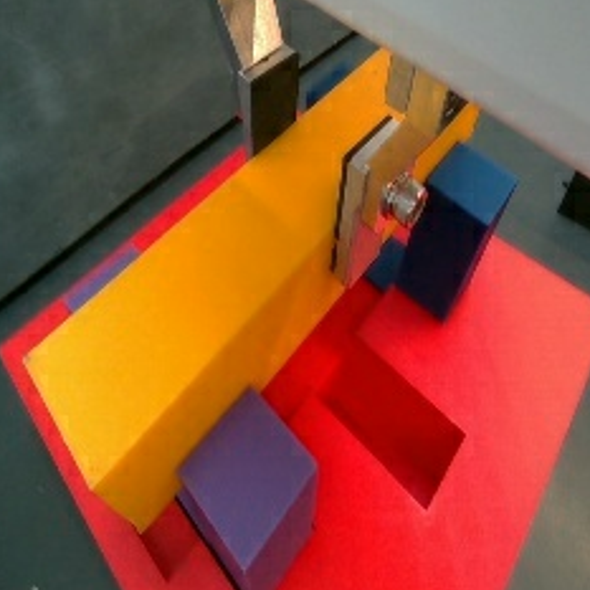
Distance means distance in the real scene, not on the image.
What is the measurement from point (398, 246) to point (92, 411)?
7.64 inches

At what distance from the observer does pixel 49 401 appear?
9.5 centimetres

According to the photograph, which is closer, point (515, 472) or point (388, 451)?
point (515, 472)

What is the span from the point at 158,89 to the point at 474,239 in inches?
11.73

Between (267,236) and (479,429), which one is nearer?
(267,236)

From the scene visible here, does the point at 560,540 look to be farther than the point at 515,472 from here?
Yes

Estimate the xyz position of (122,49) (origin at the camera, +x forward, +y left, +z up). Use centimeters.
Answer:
(33.7, 14.9, 16.0)

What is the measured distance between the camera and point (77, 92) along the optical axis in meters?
0.32

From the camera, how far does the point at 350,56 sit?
458 mm

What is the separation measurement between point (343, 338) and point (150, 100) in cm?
25.3

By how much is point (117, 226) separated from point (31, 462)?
0.510 feet

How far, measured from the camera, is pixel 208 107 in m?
0.38

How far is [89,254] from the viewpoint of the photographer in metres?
0.32

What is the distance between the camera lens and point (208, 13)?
380mm

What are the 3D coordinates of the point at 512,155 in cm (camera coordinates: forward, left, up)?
(36.4, -19.8, 9.5)

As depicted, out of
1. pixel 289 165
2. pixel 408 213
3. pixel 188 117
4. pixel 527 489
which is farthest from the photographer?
pixel 188 117

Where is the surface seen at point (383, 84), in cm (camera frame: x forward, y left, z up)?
(16.1, -3.6, 6.4)

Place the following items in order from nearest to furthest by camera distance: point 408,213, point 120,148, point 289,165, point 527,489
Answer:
point 408,213
point 289,165
point 527,489
point 120,148

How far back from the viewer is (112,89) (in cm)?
33.2

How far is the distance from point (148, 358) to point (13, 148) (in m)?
0.28

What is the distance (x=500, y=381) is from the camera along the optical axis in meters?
0.19

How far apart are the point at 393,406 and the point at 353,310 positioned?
4.5 cm

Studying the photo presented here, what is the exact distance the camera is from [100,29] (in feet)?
1.07
